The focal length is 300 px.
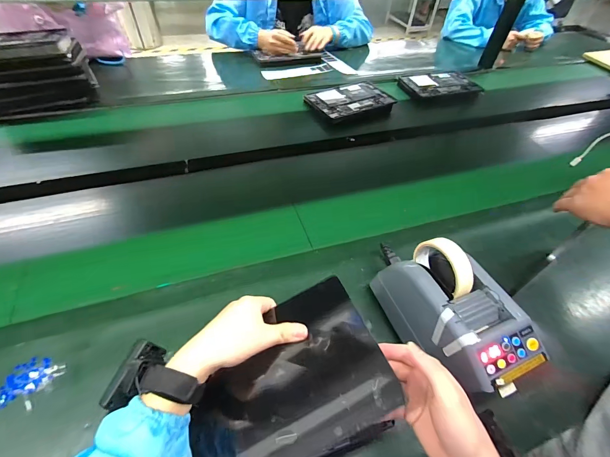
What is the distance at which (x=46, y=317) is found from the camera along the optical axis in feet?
1.58

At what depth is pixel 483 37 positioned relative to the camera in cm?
144.2

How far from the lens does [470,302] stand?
41.5cm

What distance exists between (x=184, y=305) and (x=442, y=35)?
5.883 ft

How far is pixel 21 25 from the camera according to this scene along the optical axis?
35.47 inches

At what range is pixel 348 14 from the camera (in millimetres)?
1302

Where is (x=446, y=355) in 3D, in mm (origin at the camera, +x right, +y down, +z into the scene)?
(183, 165, 396)

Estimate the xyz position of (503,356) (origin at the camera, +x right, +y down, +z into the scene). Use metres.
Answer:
(0.239, 0.154, 0.367)

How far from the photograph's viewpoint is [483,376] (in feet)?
1.16

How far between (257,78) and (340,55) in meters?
0.54

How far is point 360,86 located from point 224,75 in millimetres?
539

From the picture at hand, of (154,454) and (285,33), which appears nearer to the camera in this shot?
(154,454)

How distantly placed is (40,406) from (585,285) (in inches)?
36.74

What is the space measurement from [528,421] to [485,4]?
180.1 cm

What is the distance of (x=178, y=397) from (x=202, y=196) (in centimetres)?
66.7

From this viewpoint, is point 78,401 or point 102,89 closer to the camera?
point 78,401

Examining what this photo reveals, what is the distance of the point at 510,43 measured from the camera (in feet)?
4.82

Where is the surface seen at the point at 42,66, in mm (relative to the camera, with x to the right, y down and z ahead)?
(-656, -405, 760)

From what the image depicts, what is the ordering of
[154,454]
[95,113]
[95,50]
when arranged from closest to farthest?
[154,454] → [95,113] → [95,50]

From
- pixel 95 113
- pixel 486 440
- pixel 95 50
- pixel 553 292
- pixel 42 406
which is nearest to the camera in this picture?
pixel 486 440

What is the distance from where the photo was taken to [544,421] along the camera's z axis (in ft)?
1.46

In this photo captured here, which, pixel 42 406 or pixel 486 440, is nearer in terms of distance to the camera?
pixel 486 440

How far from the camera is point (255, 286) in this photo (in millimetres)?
527
